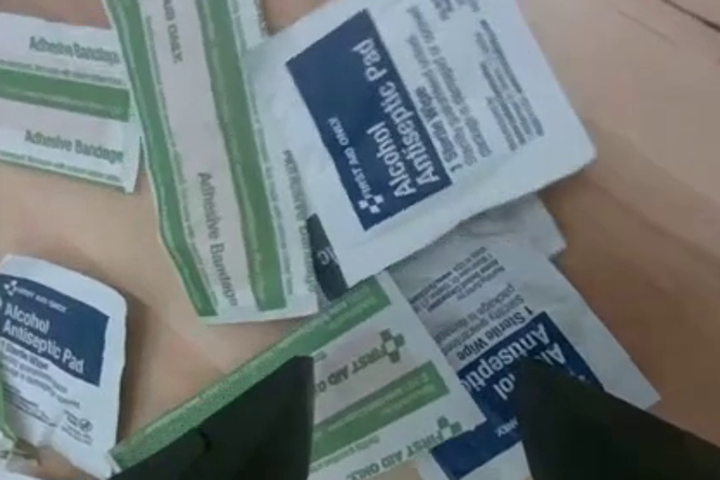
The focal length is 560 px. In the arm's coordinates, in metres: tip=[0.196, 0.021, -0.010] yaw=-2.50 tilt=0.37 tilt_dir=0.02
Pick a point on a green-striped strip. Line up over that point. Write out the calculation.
Green-striped strip: at (360, 380)
Going straight down, the gripper lands at: (424, 377)
Gap right in the image ≈ -0.014 m
Gap up in the image ≈ -0.002 m
Image right, in the arm's axes = (cos(yaw), sin(yaw)) = (cos(-2.50), sin(-2.50)) = (-0.801, -0.598)
Image up, in the arm's axes = (-sin(yaw), cos(yaw)) = (0.598, -0.801)
Move = gap right · image right + gap up · image up = -0.014 · (-0.801, -0.598) + (-0.002) · (0.598, -0.801) = (0.010, 0.010) m
New position = tip + move = (0.196, 0.021) + (0.010, 0.010) = (0.206, 0.031) m
Distance to move = √(0.010² + 0.010²) = 0.014 m
Lined up already (within 0.02 m)? 0.014 < 0.02, so yes
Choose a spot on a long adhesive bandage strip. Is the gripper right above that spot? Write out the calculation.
Long adhesive bandage strip: at (199, 163)
Going straight down, the gripper lands at: (424, 377)
Gap right in the image ≈ -0.050 m
Gap up in the image ≈ 0.044 m
Image right, in the arm's axes = (cos(yaw), sin(yaw)) = (cos(-2.50), sin(-2.50)) = (-0.801, -0.598)
Image up, in the arm's axes = (-sin(yaw), cos(yaw)) = (0.598, -0.801)
Move = gap right · image right + gap up · image up = -0.050 · (-0.801, -0.598) + 0.044 · (0.598, -0.801) = (0.066, -0.005) m
New position = tip + move = (0.196, 0.021) + (0.066, -0.005) = (0.262, 0.016) m
Distance to move = √(0.066² + (-0.005)²) = 0.066 m
Lined up (within 0.02 m)? 0.066 ≥ 0.02, so no
